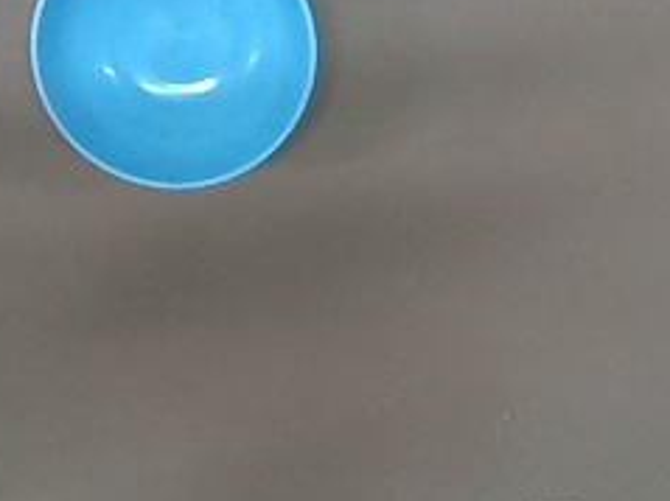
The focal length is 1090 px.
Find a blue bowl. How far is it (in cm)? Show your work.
Location: (175, 29)
Opposite edges: (32, 48), (315, 48)
Size in pixels = 315 − 32 = 283 px
Actual size ≈ 13.4 cm
Depth = focal length × actual size / size in pixels = 1090 × 13.4 / 283 = 51.6 cm
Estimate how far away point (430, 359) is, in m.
0.610
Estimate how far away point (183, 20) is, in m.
0.548
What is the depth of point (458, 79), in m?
0.570
